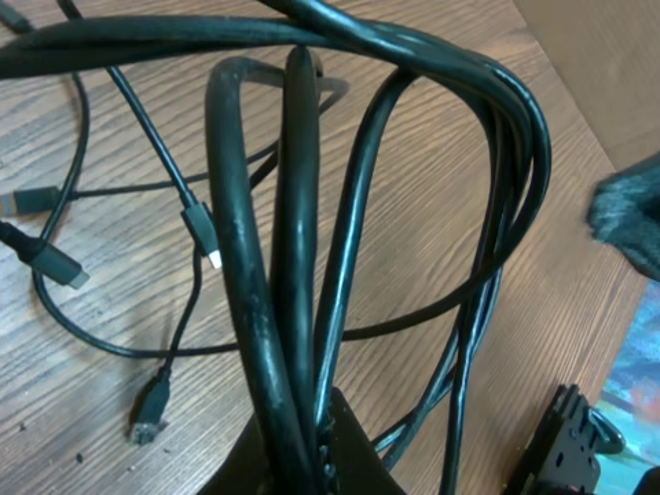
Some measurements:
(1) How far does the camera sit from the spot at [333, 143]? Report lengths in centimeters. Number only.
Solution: 42
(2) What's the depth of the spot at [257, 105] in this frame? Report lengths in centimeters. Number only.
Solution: 39
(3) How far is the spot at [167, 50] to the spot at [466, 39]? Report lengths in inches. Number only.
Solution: 24
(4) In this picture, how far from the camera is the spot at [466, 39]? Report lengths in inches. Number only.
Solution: 23
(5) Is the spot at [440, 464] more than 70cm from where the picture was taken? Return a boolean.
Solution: False
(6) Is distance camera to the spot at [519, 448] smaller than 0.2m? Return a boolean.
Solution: False
